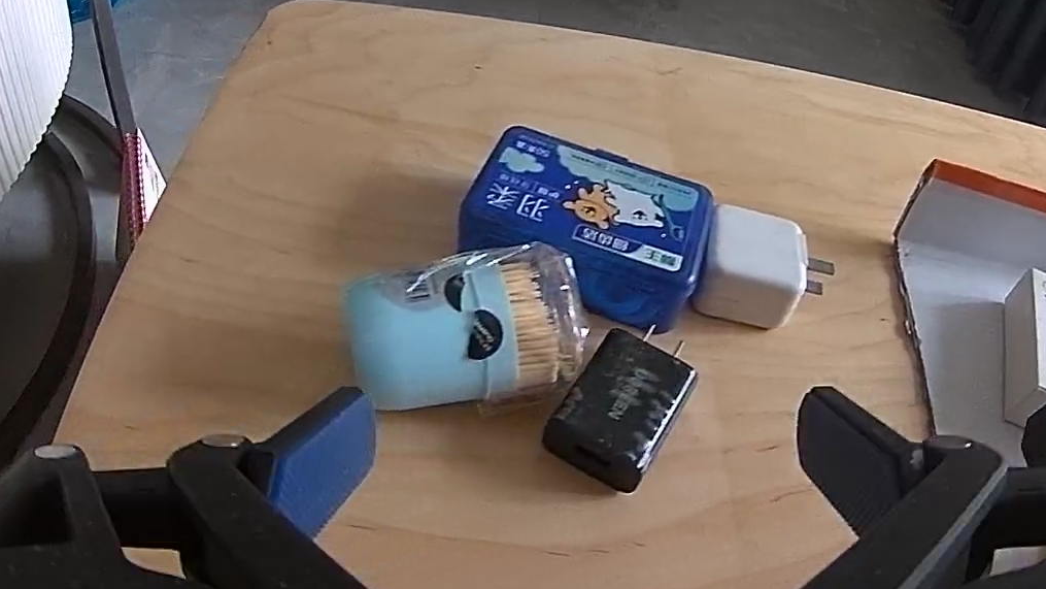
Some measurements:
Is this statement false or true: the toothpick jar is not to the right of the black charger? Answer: True.
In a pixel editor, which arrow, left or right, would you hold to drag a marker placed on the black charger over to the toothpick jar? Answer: Left.
